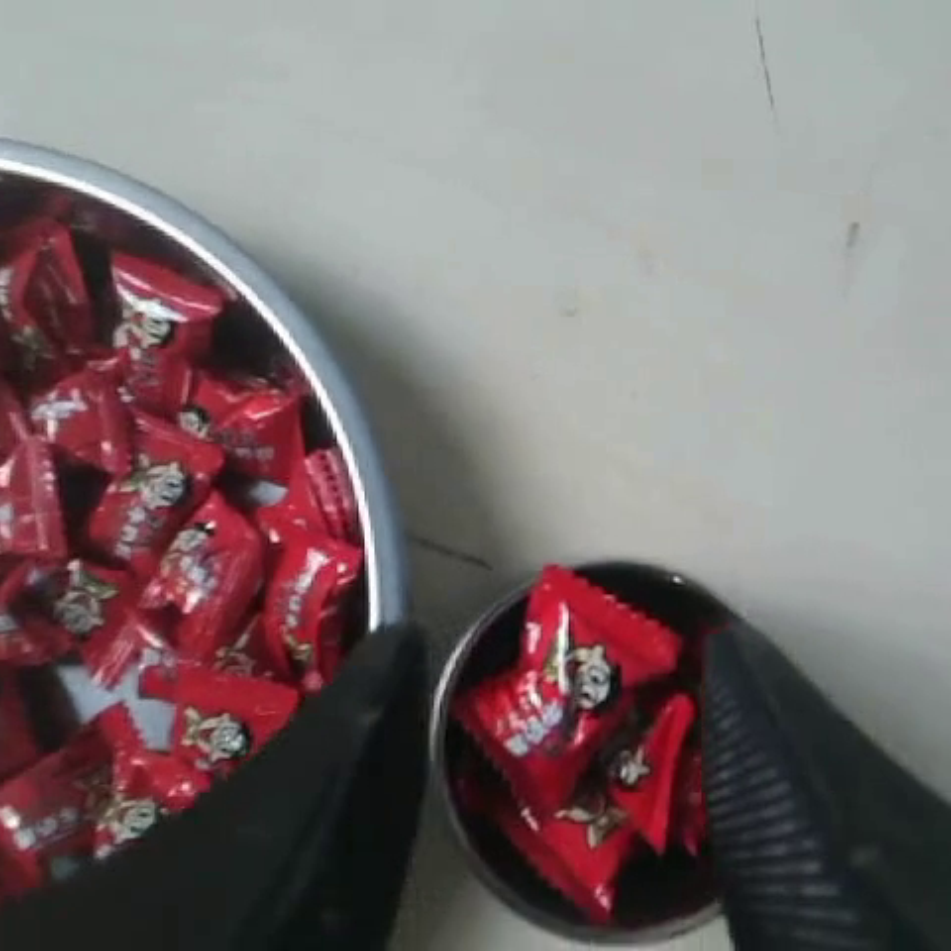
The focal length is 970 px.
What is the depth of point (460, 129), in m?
0.279
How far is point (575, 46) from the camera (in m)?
0.284
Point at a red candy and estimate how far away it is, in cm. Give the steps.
Position in the image: (145, 506)
Endpoints: (121, 559), (181, 432)
Size in the image = √((181 - 121)² + (559 - 432)²) = 140 px
Physical size ≈ 3.4 cm
Depth = focal length × physical size / size in the image = 970 × 3.4 / 140 = 23.6 cm
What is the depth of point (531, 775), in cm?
17.3
